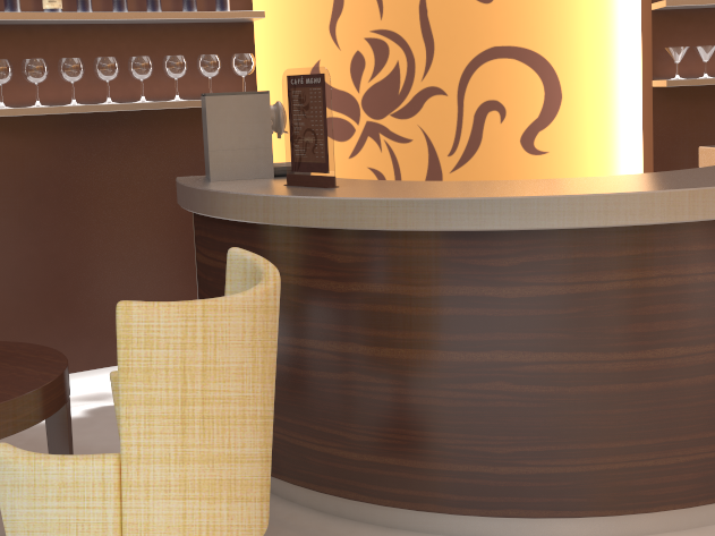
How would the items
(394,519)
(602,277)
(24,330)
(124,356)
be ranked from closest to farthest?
(124,356) → (602,277) → (394,519) → (24,330)

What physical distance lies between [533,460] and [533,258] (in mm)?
629

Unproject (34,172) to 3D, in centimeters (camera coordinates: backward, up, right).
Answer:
(-479, 45, -153)

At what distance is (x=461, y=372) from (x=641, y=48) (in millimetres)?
3268

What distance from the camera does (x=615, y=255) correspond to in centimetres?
301

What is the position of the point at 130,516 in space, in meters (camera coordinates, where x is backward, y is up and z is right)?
(-2.22, -0.53, -0.49)

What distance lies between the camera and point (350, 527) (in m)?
3.38

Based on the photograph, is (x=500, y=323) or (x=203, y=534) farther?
(x=500, y=323)

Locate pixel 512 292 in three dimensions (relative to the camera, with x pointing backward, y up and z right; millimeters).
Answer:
(-3045, -75, 470)

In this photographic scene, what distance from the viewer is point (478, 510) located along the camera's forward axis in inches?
126

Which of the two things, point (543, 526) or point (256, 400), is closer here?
point (256, 400)

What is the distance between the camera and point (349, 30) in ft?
19.6

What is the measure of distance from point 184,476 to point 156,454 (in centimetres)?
9

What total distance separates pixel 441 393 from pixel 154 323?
4.19ft

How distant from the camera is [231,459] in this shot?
91.7 inches

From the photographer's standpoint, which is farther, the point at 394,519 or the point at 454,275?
the point at 394,519

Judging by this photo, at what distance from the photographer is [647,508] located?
10.3 ft

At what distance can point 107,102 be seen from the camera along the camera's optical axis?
15.6 feet

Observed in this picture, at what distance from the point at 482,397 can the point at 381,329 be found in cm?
38

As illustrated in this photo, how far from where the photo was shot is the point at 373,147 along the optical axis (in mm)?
6107

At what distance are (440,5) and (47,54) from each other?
7.95 feet

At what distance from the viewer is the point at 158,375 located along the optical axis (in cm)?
215

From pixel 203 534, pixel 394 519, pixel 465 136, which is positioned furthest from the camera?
pixel 465 136
